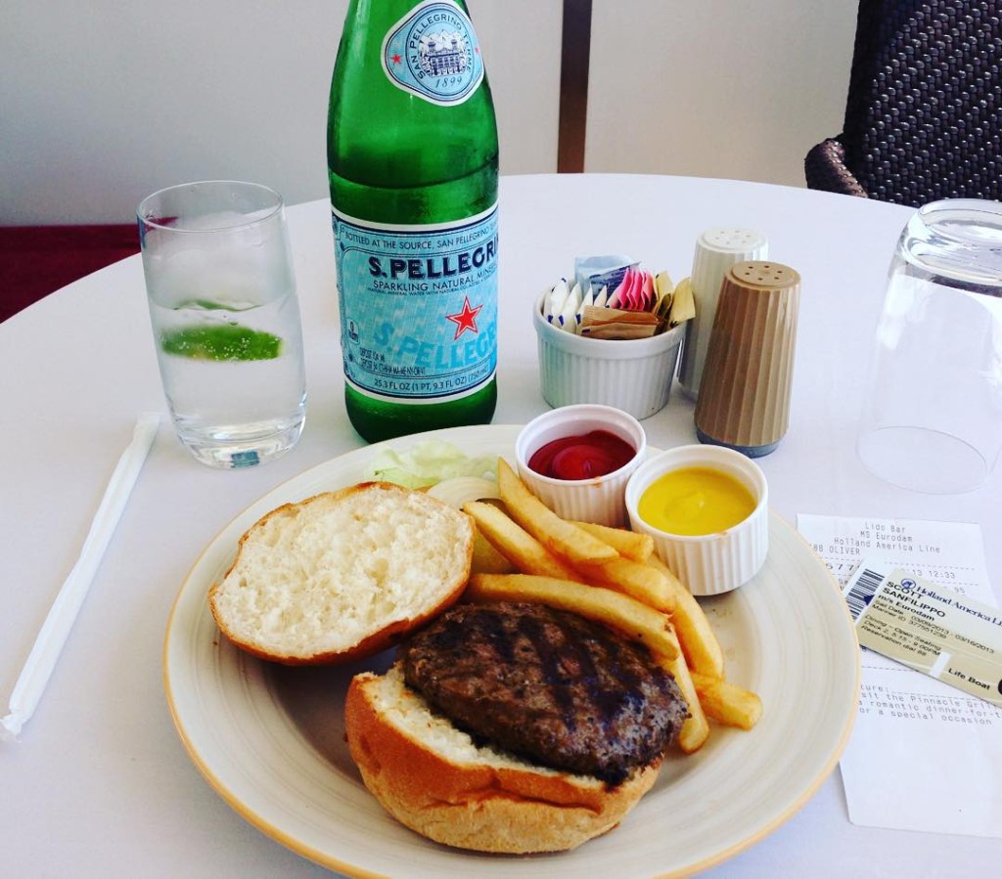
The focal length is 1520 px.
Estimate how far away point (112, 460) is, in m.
0.736
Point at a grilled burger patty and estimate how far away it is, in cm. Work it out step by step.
Pixel: (546, 685)
Edge pixels: (406, 641), (678, 727)
Size in the image = √((678 - 406)² + (727 - 641)²) = 285 px
Real size ≈ 10.0 cm
Depth = focal length · real size / size in the image = 1520 · 10.0 / 285 = 53.3 cm
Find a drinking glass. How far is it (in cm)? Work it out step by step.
Pixel: (225, 319)
Edge pixels: (204, 182), (248, 464)
Size in the image = √((248 - 204)² + (464 - 182)²) = 285 px
Real size ≈ 13.0 cm
Depth = focal length · real size / size in the image = 1520 · 13.0 / 285 = 69.3 cm
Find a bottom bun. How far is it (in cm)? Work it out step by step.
Pixel: (471, 780)
Edge pixels: (344, 723), (610, 828)
Size in the image = √((610 - 344)² + (828 - 723)²) = 286 px
Real size ≈ 9.6 cm
Depth = focal length · real size / size in the image = 1520 · 9.6 / 286 = 51.0 cm
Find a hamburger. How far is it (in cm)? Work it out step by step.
Pixel: (513, 728)
Edge pixels: (347, 738), (684, 717)
Size in the image = √((684 - 347)² + (738 - 717)²) = 338 px
Real size ≈ 11.7 cm
Depth = focal length · real size / size in the image = 1520 · 11.7 / 338 = 52.6 cm
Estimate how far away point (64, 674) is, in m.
0.605
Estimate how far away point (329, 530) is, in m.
0.639
